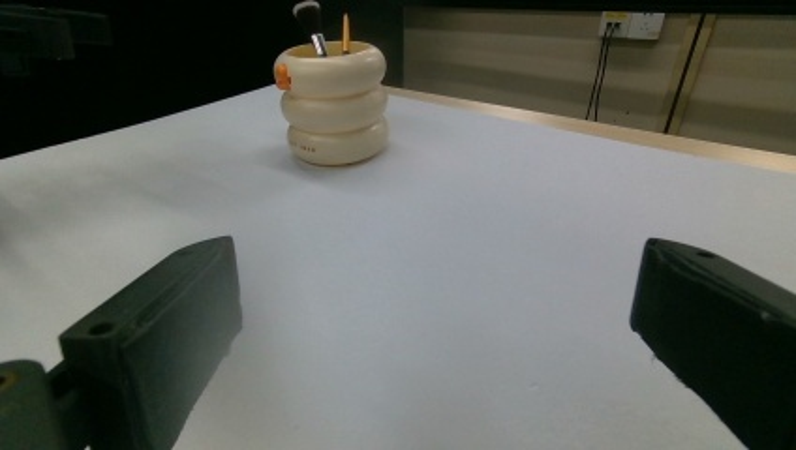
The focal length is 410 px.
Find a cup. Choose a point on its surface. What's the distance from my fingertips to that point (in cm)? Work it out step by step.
Where the fingertips would meet: pixel (429, 248), depth ≈ 11.2 cm
Cup: pixel (335, 96), depth ≈ 35.2 cm
Ahead = object depth - fingertip depth = 35.2 - 11.2 = 24.0 cm
Right of the fingertips ≈ -6.3 cm
Down from the fingertips ≈ -11.7 cm
Distance = sqrt(ahead^2 + right^2 + down^2) = sqrt(24.0^2 + (-6.3)^2 + (-11.7)^2) = 27.4 cm
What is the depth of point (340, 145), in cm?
37.5
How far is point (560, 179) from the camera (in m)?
0.348
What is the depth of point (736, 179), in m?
0.332
